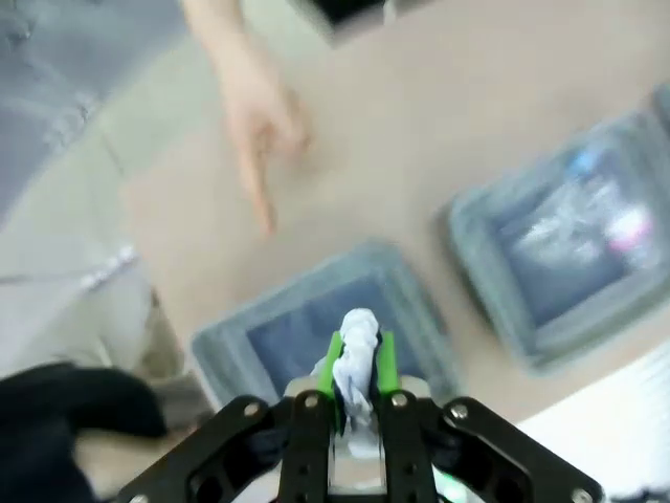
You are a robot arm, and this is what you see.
Operator: Give me the depth of the small white paper wad at column 358, row 337. In m, please. No need to be exact. Reply in plain English.
Robot: Estimated at 0.15m.
Operator: Say which is more distant from the camera: point column 557, row 289 or point column 59, row 198. Reply in plain English.
Robot: That would be point column 59, row 198.
Operator: Please report the distance between the lens and point column 455, row 167. In m, please. No need to be exact. Reply in plain English.
Robot: 0.44m, roughly.
Operator: Please determine how far apart point column 383, row 108 and the small white paper wad at column 358, row 337 are. In m, please. No need to be exact. Reply in plain English.
Robot: roughly 0.39m
